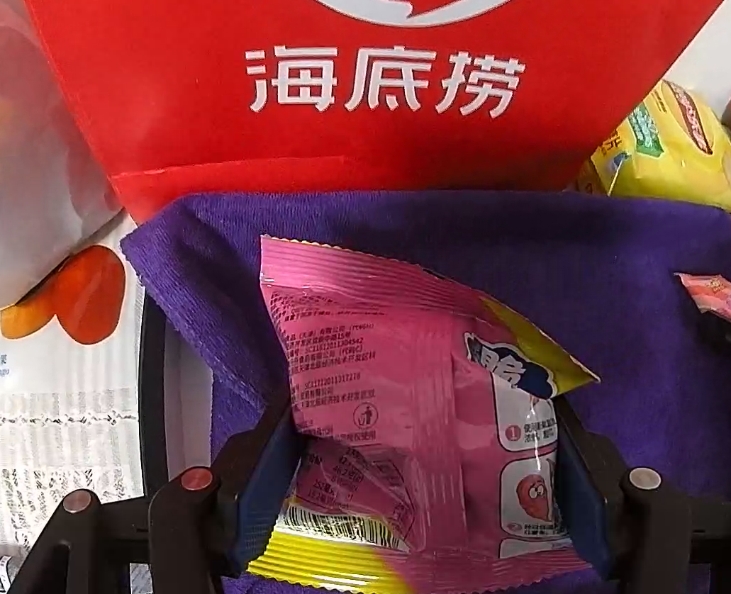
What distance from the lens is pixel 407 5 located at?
0.350 ft

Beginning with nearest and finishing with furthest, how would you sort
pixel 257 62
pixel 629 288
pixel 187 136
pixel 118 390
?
pixel 257 62 < pixel 187 136 < pixel 118 390 < pixel 629 288

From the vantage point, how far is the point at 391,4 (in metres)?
0.106

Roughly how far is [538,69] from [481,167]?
5.5cm

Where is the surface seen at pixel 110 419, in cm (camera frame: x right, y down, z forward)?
(-11.4, 5.4, 16.4)

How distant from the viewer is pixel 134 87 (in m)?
0.117

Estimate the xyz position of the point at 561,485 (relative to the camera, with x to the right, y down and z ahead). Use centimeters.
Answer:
(4.2, 4.3, 8.4)

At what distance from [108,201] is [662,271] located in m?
0.310

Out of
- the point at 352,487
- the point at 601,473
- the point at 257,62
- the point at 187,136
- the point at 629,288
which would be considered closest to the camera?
the point at 601,473

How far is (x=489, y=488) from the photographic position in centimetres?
8.7

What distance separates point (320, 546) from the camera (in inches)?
3.73

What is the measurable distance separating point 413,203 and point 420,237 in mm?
17

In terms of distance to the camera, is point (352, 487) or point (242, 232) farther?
point (242, 232)

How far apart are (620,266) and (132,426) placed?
0.849 ft

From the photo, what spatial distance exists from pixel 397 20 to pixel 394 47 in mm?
11

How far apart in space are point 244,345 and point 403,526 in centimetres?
9.3

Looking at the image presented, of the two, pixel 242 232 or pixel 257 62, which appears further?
pixel 242 232

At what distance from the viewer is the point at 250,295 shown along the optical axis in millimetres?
175

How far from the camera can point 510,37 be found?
11.8cm

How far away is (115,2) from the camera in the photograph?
0.282ft

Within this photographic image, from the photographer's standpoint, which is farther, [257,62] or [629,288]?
[629,288]

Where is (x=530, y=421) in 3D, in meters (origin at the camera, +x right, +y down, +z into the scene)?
(0.036, 0.028, 0.089)

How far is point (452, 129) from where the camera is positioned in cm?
15.7
